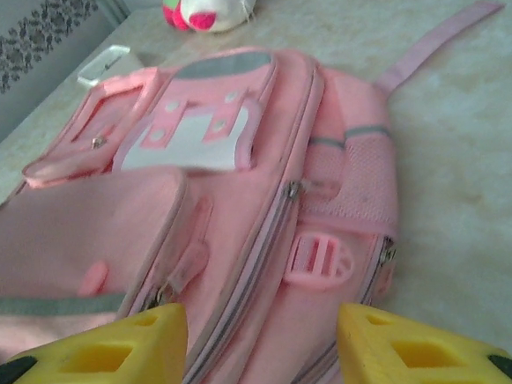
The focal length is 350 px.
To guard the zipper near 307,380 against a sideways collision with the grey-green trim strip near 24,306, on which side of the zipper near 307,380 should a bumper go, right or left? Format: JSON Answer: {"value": "left"}
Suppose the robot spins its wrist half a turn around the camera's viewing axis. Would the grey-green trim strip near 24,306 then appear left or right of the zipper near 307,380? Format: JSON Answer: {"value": "right"}
